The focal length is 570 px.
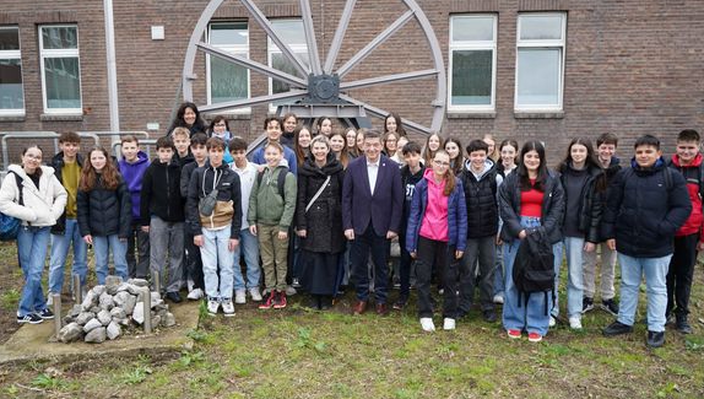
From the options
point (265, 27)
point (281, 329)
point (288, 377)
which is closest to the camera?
point (288, 377)

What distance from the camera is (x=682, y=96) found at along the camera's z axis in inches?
416

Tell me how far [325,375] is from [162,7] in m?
9.13

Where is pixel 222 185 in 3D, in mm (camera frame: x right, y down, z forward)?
(-1111, -116, 4912)

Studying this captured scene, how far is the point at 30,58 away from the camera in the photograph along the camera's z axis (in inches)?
446

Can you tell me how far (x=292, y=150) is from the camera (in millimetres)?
5624

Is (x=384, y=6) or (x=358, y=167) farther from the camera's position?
(x=384, y=6)

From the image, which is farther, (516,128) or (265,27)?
(516,128)

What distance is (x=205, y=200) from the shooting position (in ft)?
16.0

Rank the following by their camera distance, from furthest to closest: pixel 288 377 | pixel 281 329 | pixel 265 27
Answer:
pixel 265 27 > pixel 281 329 > pixel 288 377

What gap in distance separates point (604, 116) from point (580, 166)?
22.1ft

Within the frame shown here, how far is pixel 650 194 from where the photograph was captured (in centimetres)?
436

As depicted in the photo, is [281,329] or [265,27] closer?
[281,329]

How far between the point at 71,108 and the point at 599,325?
10.6 meters

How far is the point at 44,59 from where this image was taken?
11436mm

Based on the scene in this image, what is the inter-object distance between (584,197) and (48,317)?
4621mm

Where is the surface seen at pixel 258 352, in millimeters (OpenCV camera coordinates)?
(-705, 1151, 4300)

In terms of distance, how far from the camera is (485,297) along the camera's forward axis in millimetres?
5062

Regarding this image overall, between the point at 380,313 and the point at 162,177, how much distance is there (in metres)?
2.28

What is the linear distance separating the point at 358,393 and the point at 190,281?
7.79 feet

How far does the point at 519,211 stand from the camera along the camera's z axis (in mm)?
4590

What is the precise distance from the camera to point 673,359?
14.2 ft

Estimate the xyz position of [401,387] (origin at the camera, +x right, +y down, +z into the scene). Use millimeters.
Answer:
(325, 1231, 3764)
